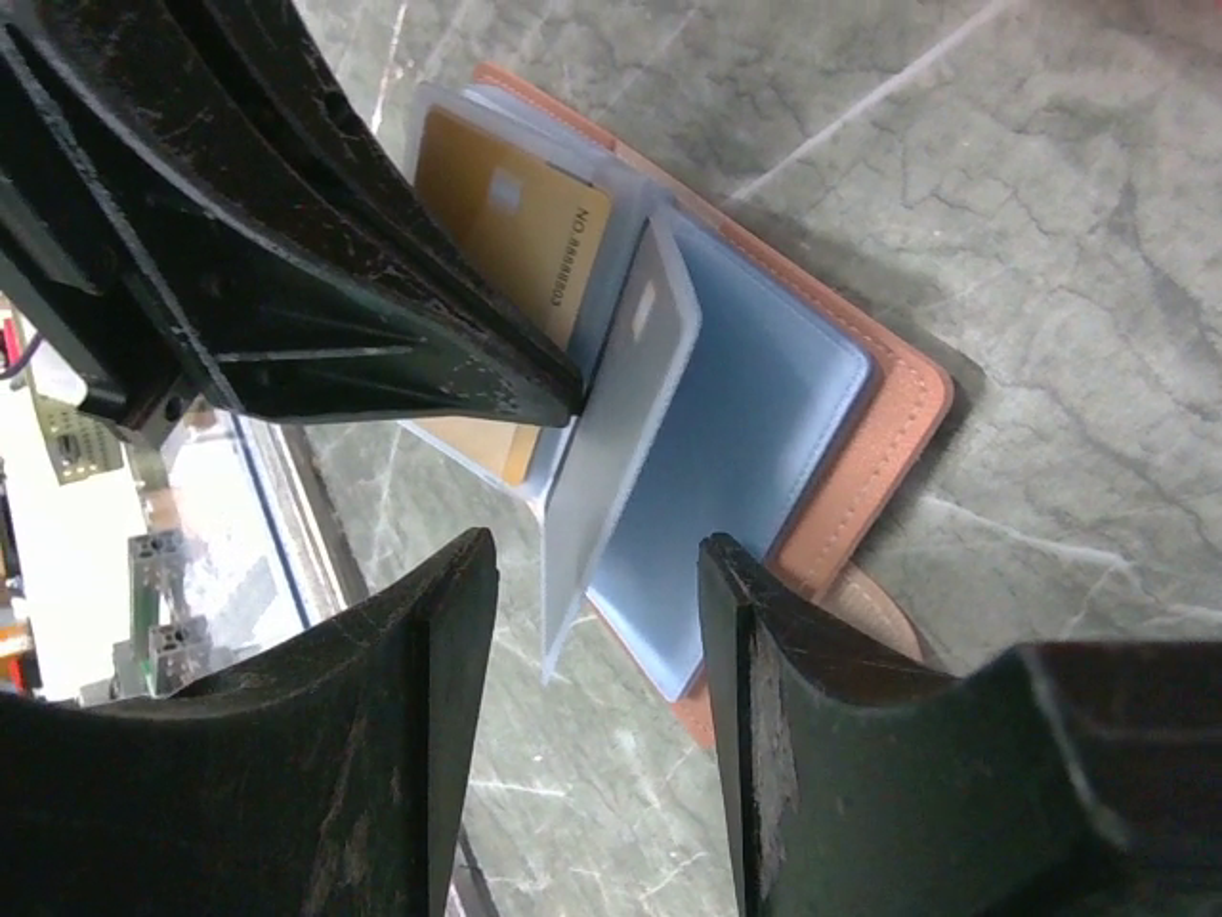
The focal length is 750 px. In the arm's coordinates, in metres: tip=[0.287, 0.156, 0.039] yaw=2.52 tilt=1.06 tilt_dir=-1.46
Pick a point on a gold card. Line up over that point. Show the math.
Gold card: pixel (527, 224)
Spot straight below the gripper: (682, 521)
Offset right in the image ≈ -0.045 m
Offset up in the image ≈ 0.065 m
Image right, in the arm's axes = (cos(yaw), sin(yaw)) = (cos(2.52), sin(2.52)) = (-0.813, 0.582)
Image up, in the arm's axes = (-sin(yaw), cos(yaw)) = (-0.582, -0.813)
Move = offset right × image right + offset up × image up = -0.045 × (-0.813, 0.582) + 0.065 × (-0.582, -0.813) = (-0.001, -0.079) m
New position = tip + move = (0.287, 0.156) + (-0.001, -0.079) = (0.286, 0.077) m
Distance to move = √((-0.001)² + (-0.079)²) = 0.079 m
Lined up before moving (within 0.02 m)? 0.079 ≥ 0.02, so no
